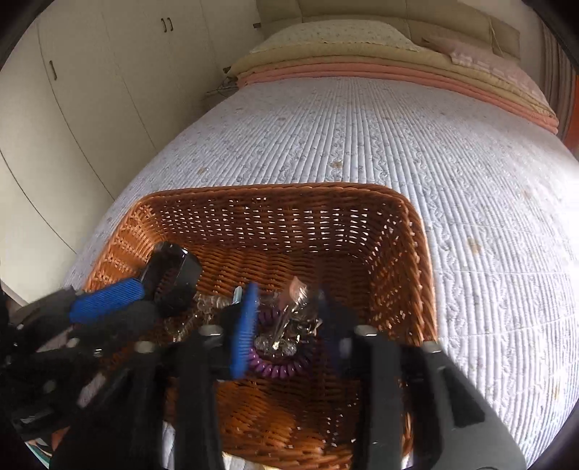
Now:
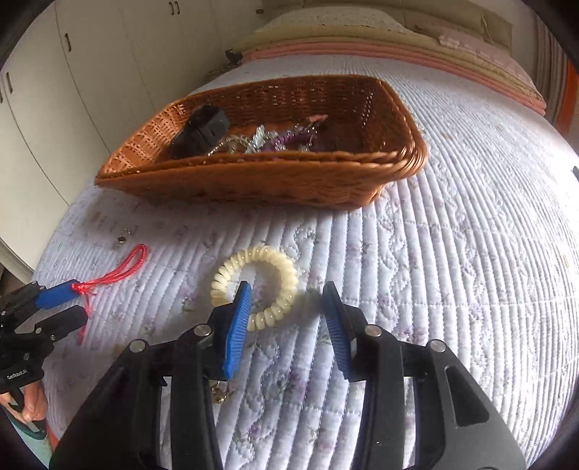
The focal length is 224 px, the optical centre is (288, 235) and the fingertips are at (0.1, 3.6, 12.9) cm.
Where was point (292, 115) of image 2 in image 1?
[281, 242]
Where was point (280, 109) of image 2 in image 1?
[266, 232]
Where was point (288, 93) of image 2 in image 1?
[275, 213]
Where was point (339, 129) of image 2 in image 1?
[341, 271]
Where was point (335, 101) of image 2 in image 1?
[340, 225]
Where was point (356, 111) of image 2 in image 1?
[366, 245]
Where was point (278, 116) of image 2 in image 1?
[262, 242]
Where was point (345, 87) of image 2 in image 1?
[354, 207]
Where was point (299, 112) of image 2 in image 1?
[289, 237]
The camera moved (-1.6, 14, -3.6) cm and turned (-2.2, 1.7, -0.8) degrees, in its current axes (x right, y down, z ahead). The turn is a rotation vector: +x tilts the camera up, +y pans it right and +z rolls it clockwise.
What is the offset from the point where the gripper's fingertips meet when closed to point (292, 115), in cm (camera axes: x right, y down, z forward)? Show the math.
Same point in image 1: (281, 242)
Lens distortion: too large to triangulate
Estimated depth ≈ 23.9 cm
Right of the camera ≈ 0.5 cm
Down from the camera ≈ -14.2 cm
From the fingertips = (right, down, depth) − fingertips = (0.5, -14.2, 23.9) − (0.1, 3.6, 12.9) = (0.4, -17.8, 11.0) cm
Between the fingers? no
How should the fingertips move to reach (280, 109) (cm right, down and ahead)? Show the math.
Same point in image 1: (266, 232)
Lens distortion: too large to triangulate
Estimated depth ≈ 23.7 cm
Right of the camera ≈ -1.0 cm
Down from the camera ≈ -15.1 cm
From the fingertips = (right, down, depth) − fingertips = (-1.0, -15.1, 23.7) − (0.1, 3.6, 12.9) = (-1.1, -18.7, 10.8) cm
Between the fingers? no
